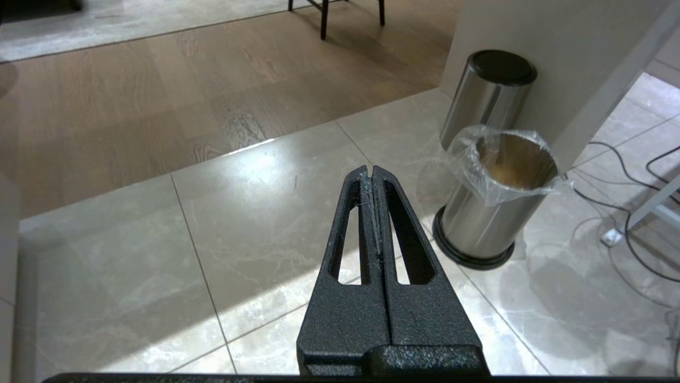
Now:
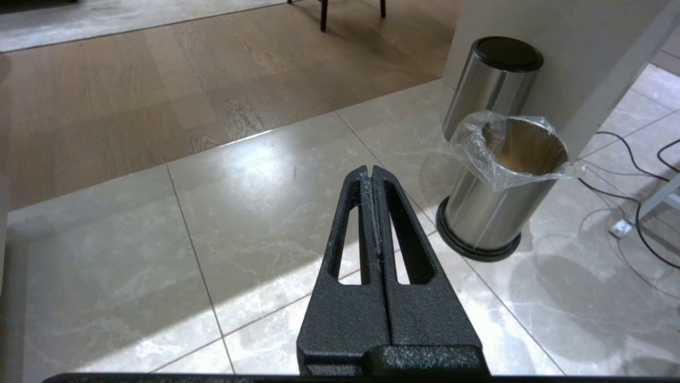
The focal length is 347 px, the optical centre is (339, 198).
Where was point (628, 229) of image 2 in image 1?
[618, 238]
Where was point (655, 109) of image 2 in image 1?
[648, 118]
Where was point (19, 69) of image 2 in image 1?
[25, 78]
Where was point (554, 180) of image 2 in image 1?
[544, 194]
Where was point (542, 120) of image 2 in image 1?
[534, 134]
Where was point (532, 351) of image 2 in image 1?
[524, 357]
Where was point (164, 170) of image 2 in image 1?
[169, 179]
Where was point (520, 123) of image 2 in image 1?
[513, 138]
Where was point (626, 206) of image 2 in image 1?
[617, 215]
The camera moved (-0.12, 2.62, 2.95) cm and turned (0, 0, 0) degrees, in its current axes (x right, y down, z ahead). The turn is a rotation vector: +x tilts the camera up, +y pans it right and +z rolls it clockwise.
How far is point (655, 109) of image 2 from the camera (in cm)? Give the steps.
In image 1: (648, 118)
Lens distortion: small
Corrected for the turn = (648, 118) rotated by (0, 0, 0) degrees = (648, 118)
Disparity in y = 118 − 109 = 9 px, too small to triangulate
Depth by eye ≈ 131.0 cm
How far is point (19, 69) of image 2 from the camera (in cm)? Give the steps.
In image 1: (25, 78)
Lens distortion: small
Corrected for the turn = (25, 78) rotated by (0, 0, 0) degrees = (25, 78)
Disparity in y = 78 − 69 = 9 px, too small to triangulate
Depth by eye ≈ 140.8 cm
